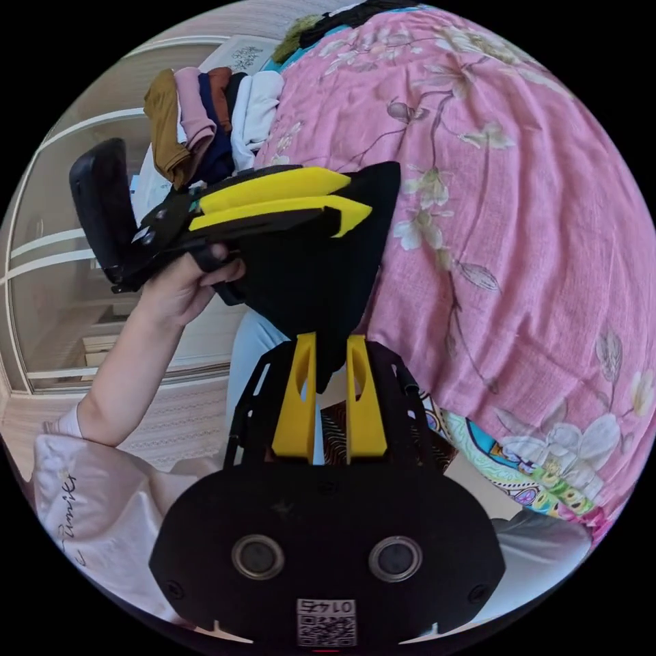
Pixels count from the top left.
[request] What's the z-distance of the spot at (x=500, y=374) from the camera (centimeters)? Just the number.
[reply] 7.5
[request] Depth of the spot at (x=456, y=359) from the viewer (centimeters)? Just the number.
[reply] 9.3
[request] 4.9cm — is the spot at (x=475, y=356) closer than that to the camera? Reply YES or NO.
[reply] NO
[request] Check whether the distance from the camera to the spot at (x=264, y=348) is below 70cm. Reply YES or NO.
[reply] YES
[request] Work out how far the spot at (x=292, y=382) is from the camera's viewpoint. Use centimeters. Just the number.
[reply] 8.4
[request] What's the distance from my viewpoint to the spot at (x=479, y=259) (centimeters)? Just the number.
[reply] 7.6
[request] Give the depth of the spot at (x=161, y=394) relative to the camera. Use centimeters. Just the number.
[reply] 100.3
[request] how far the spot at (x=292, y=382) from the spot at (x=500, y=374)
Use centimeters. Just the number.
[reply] 10.6
